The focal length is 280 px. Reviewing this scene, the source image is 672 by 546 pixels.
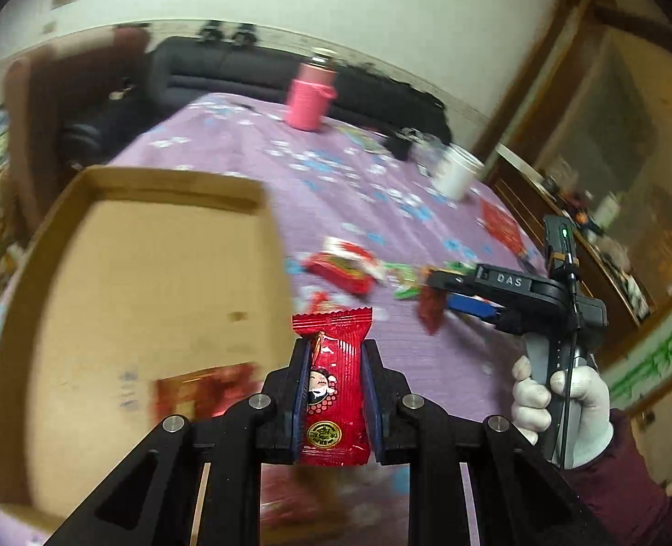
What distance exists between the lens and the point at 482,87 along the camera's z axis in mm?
1469

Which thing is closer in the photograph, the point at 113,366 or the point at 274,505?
the point at 274,505

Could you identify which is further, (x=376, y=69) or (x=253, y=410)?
(x=376, y=69)

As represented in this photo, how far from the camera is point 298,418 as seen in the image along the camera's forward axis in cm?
7.5

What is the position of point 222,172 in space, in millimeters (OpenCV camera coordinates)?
(-148, -132, 334)

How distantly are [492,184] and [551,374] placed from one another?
1565 millimetres

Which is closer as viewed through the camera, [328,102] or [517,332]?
[517,332]

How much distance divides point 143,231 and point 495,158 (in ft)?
5.840

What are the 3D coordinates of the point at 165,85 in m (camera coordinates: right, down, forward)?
(-0.882, -0.986, 1.041)

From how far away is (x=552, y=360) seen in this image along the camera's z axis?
0.176 meters

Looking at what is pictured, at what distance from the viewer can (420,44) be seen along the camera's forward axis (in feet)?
4.183

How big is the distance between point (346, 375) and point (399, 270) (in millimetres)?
242

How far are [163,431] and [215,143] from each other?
42.5 cm

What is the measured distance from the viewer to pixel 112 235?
20.0cm

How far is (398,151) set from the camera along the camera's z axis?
24.56 inches

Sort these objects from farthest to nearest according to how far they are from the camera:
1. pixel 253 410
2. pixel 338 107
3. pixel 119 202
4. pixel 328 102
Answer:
pixel 338 107
pixel 328 102
pixel 119 202
pixel 253 410

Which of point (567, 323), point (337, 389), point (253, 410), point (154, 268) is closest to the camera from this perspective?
point (253, 410)

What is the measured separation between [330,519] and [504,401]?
228mm

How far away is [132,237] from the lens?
0.210 meters

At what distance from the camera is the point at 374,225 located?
37.7 centimetres

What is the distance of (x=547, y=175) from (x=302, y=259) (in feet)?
5.441

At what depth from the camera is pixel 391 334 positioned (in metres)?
0.260

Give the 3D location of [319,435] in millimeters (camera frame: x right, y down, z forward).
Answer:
(-6, 59, 92)
